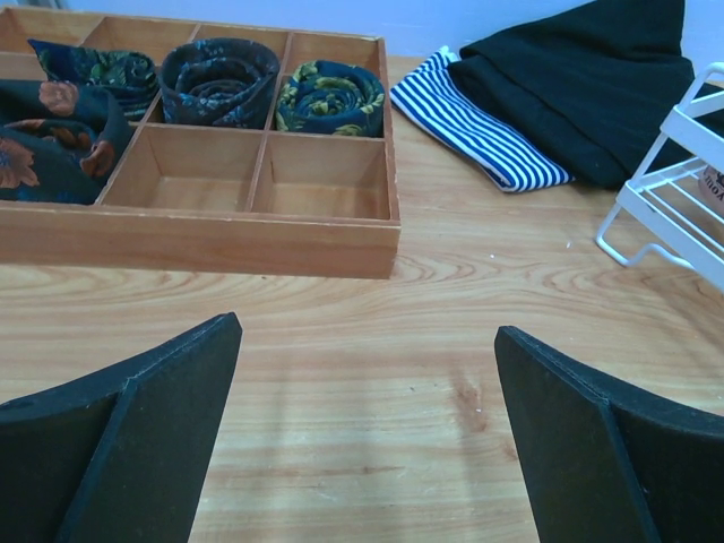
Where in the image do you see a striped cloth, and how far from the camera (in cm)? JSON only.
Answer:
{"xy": [475, 125], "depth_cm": 40.7}

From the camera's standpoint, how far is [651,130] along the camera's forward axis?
387 mm

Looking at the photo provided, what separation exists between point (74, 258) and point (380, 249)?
7.55 inches

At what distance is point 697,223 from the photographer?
1.184 ft

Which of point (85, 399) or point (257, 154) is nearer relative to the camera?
point (85, 399)

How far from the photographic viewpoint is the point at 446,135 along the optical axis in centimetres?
38.9

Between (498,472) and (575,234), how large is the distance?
0.20m

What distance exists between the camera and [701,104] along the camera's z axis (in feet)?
0.88

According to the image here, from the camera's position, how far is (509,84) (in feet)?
1.38

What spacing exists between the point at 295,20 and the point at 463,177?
0.27 m

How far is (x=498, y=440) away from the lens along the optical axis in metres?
0.23

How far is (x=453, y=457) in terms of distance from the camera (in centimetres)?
22.4

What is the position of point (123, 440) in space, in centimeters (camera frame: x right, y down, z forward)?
(-4.6, 3.1, 8.2)

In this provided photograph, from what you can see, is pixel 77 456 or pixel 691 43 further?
pixel 691 43

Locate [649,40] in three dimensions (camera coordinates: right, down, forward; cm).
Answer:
(29.6, -24.8, 45.9)

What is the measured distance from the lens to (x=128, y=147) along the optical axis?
0.28m

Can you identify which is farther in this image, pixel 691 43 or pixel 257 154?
pixel 691 43

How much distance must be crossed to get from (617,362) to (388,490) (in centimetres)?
16.3
